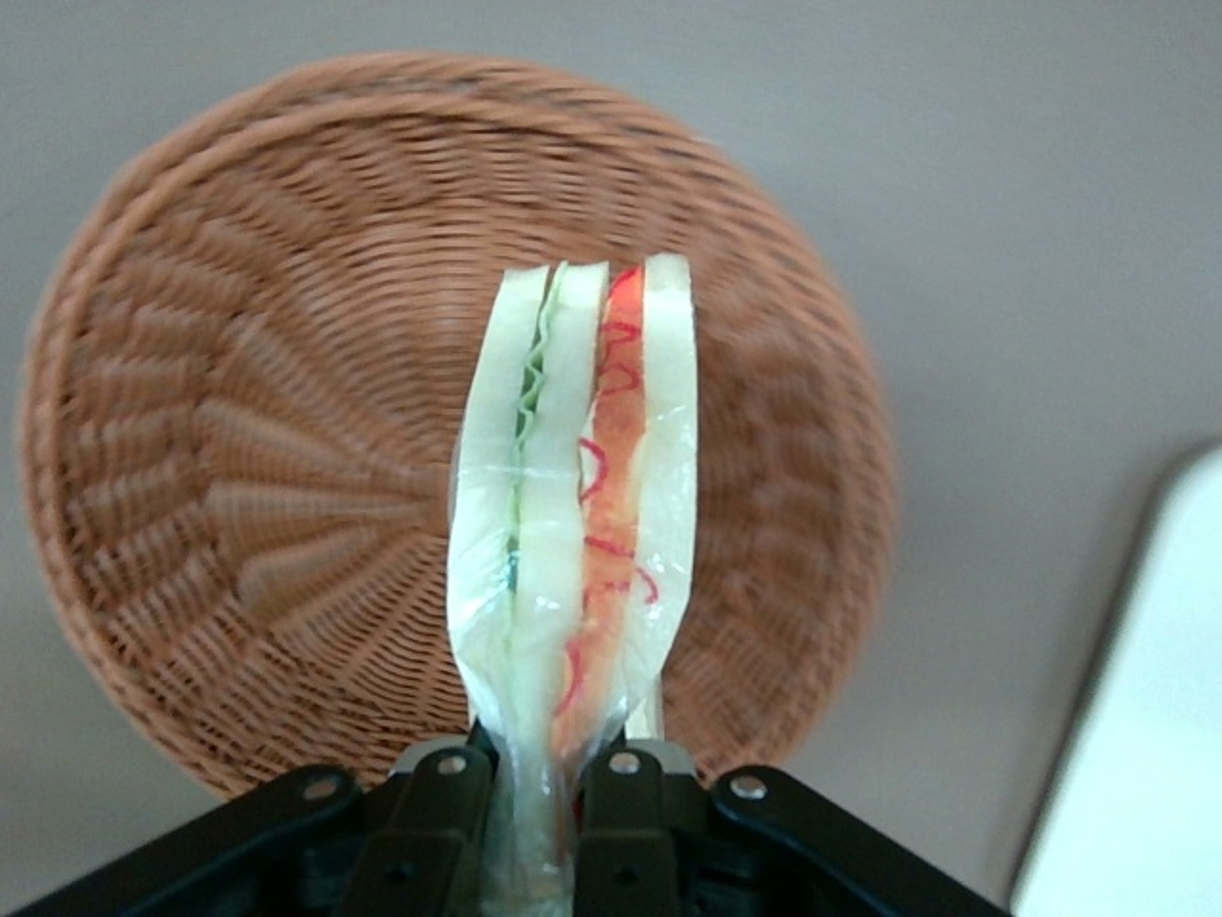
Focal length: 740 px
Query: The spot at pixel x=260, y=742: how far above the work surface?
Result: about 4.0 centimetres
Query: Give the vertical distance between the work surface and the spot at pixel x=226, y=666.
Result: about 2.9 centimetres
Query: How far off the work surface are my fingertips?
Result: about 14.7 centimetres
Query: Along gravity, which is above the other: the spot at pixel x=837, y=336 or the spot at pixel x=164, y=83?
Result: the spot at pixel x=837, y=336
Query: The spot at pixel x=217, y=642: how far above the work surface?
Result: about 2.7 centimetres
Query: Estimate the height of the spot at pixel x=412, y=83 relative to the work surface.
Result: about 6.0 centimetres
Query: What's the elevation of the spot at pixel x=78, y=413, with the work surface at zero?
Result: about 5.0 centimetres
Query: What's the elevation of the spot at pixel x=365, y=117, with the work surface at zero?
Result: about 5.5 centimetres
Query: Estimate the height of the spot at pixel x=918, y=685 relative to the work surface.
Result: about 0.0 centimetres
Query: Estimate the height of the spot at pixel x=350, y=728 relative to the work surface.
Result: about 2.0 centimetres
